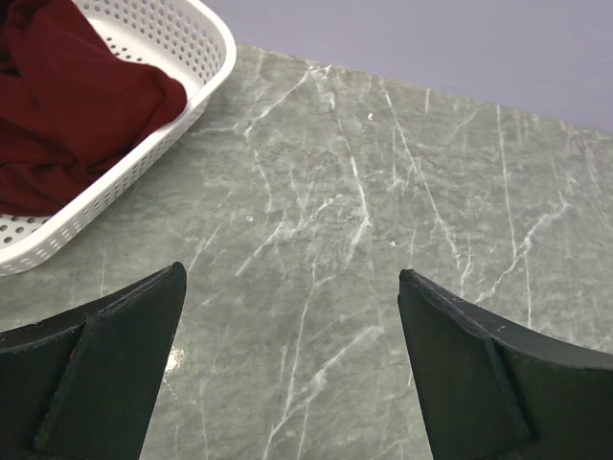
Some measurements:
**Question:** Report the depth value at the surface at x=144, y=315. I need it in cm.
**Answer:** ~11.3 centimetres

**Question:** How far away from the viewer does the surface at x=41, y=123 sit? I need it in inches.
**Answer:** ~11.8 inches

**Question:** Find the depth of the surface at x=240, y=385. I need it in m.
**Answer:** ~0.338 metres

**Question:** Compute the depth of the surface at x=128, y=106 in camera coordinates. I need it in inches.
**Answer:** ~12.1 inches

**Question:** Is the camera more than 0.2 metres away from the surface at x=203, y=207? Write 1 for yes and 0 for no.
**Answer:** 1

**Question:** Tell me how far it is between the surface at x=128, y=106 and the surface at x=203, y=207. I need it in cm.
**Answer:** ~12.5 centimetres

